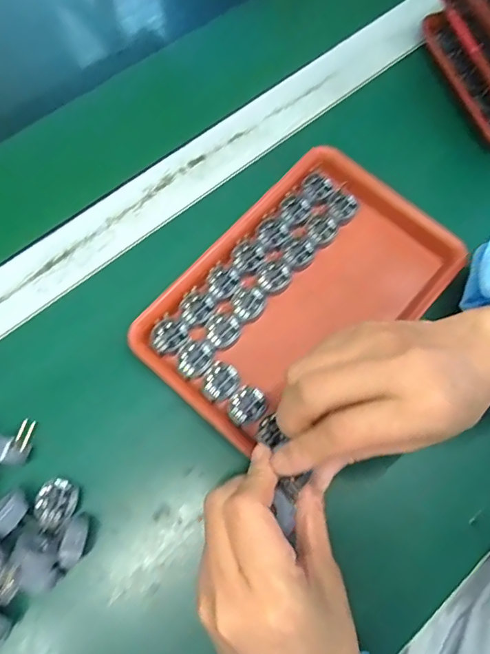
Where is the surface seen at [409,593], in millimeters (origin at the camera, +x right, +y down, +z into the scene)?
(112, 181, 320)

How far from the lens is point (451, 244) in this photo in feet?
1.256

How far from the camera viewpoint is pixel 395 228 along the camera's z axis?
401 millimetres

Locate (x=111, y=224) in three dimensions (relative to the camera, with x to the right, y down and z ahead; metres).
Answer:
(-0.111, -0.085, 0.393)

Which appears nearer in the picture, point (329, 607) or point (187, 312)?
point (329, 607)

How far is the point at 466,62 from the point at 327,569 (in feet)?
1.466

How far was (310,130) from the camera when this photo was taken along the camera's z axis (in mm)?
531

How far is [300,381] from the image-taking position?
233 mm

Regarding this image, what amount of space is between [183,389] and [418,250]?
227 mm

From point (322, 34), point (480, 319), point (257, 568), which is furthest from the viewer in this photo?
point (322, 34)

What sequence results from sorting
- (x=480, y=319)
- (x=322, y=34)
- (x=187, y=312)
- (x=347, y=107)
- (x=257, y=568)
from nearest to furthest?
(x=257, y=568) → (x=480, y=319) → (x=187, y=312) → (x=347, y=107) → (x=322, y=34)

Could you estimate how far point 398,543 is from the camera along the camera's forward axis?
1.103ft

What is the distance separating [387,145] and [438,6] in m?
0.127

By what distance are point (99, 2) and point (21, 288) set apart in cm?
104.7

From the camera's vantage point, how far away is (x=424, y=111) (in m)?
0.459

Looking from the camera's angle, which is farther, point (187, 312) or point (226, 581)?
point (187, 312)

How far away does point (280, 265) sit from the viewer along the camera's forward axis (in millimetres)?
378

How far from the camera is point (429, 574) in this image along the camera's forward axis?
12.79 inches

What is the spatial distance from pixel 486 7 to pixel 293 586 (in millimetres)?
452

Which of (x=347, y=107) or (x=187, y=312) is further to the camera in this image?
(x=347, y=107)

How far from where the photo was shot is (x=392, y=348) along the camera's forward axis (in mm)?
236

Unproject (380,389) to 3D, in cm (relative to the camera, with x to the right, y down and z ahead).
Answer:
(6.5, 3.0, 22.4)

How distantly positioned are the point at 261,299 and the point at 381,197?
0.139 m
